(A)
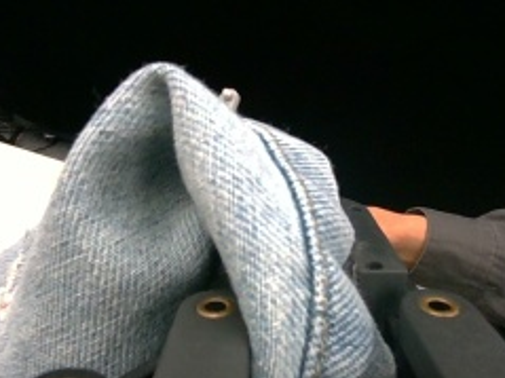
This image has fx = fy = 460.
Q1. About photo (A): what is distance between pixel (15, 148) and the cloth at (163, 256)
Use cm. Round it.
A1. 58 centimetres

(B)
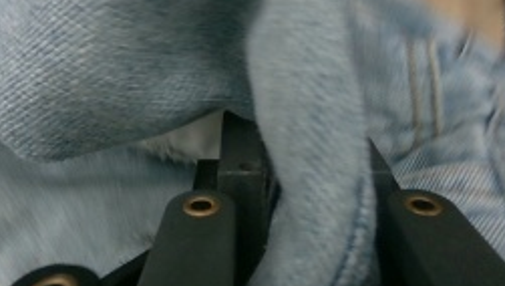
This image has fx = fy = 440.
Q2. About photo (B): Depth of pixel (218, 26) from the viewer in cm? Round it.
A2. 9 centimetres

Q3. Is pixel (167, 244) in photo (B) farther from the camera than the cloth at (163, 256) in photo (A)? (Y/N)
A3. N

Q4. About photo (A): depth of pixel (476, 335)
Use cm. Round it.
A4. 6 centimetres

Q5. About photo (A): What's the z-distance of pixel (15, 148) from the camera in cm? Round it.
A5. 59 centimetres

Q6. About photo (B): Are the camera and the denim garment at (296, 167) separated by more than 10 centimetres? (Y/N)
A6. N

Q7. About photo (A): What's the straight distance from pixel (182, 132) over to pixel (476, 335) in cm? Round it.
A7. 6 centimetres

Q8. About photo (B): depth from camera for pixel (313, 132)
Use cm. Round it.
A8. 7 centimetres

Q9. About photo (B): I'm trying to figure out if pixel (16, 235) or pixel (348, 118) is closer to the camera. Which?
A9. Pixel (348, 118)

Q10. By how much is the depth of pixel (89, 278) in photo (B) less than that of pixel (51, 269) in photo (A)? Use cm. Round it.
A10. 2 centimetres

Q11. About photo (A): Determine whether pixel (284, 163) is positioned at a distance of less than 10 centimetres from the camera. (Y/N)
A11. Y

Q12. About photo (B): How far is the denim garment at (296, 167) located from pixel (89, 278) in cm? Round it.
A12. 4 centimetres

